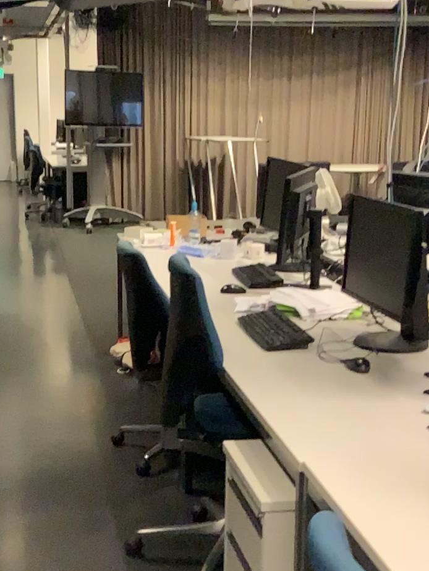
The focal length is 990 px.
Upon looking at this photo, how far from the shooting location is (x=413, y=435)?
8.03 ft

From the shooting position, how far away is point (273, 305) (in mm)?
3944

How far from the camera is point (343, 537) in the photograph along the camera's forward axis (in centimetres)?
168

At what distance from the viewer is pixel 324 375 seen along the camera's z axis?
2.97m

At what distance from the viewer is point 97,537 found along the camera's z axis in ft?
11.4

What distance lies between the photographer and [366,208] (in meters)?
3.33

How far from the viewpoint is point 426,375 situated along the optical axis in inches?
117
